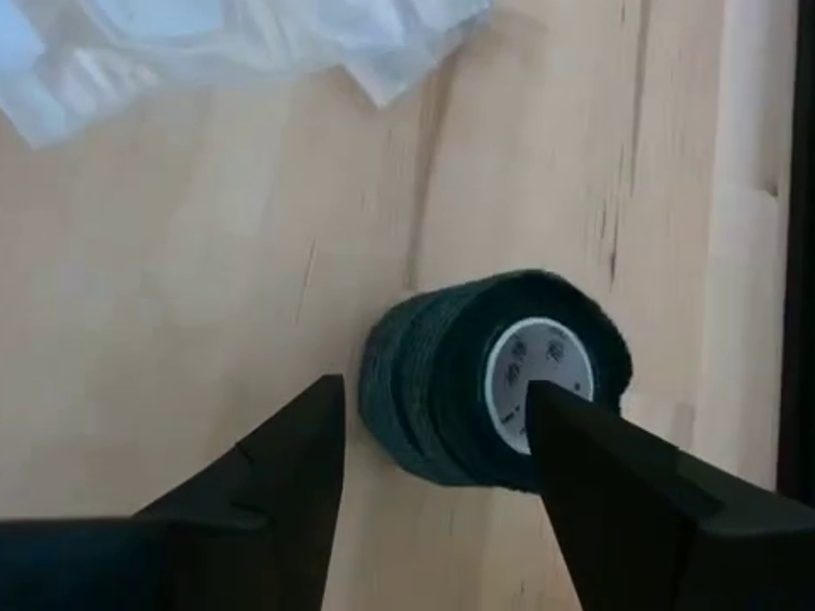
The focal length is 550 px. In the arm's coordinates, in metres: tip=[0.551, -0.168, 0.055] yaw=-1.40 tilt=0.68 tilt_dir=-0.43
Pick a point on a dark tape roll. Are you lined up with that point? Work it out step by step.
Dark tape roll: pixel (483, 384)
Spot straight below the gripper: (388, 402)
Error right in the image ≈ 0.013 m
Error up in the image ≈ 0.004 m
Image right, in the arm's axes = (cos(yaw), sin(yaw)) = (cos(-1.40), sin(-1.40)) = (0.170, -0.985)
Image up, in the arm's axes = (-sin(yaw), cos(yaw)) = (0.985, 0.170)
Move = error right × image right + error up × image up = 0.013 × (0.170, -0.985) + 0.004 × (0.985, 0.170) = (0.006, -0.012) m
Goal = tip + move = (0.551, -0.168) + (0.006, -0.012) = (0.557, -0.180) m
Distance to move = √(0.006² + (-0.012)²) = 0.013 m
Lined up (within 0.02 m)? 0.013 < 0.02, so yes
